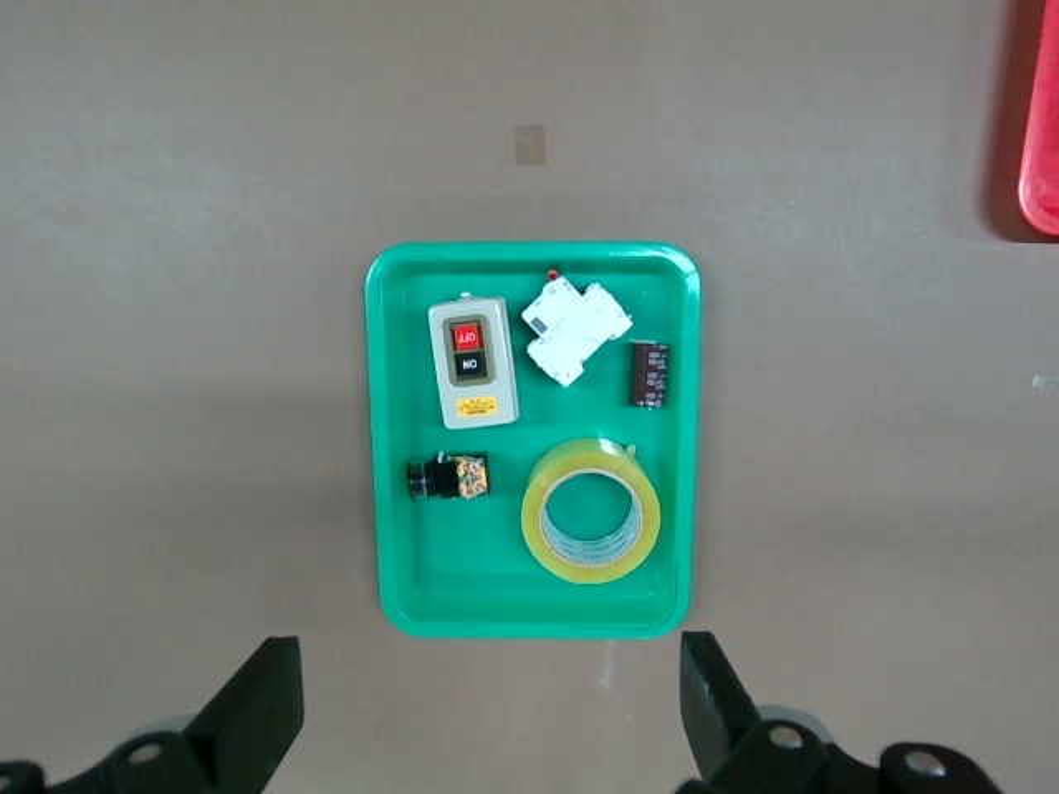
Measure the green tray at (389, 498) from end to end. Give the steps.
Physical size ≈ 33.4 cm
Edges: (533, 242), (533, 637)
Apparent size = 637 − 242 = 395 px
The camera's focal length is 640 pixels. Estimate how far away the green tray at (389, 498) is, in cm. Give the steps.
Depth = focal length × physical size / apparent size = 640 × 33.4 / 395 = 54.1 cm
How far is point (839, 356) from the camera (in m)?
0.53
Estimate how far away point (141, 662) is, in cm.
59.7
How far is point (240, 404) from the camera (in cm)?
55.1
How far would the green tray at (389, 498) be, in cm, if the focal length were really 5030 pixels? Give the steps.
Depth = focal length × physical size / apparent size = 5030 × 33.4 / 395 = 425.3 cm
